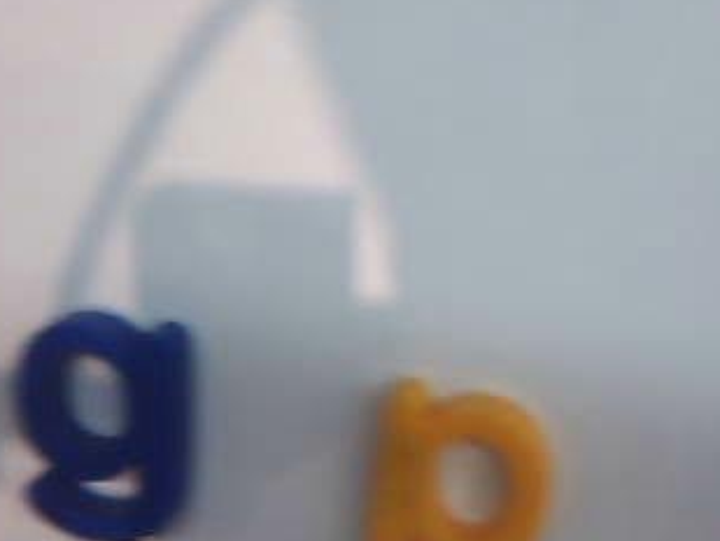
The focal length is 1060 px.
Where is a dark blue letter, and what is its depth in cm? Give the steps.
Pixel: (150, 362)
Opposite edges: (24, 426), (189, 426)
Size in pixels = 189 − 24 = 165 px
Physical size ≈ 2.3 cm
Depth = focal length × physical size ÷ size in pixels = 1060 × 2.3 ÷ 165 = 14.8 cm
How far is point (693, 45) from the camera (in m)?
0.123
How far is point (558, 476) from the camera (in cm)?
13.9
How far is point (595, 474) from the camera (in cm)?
13.8
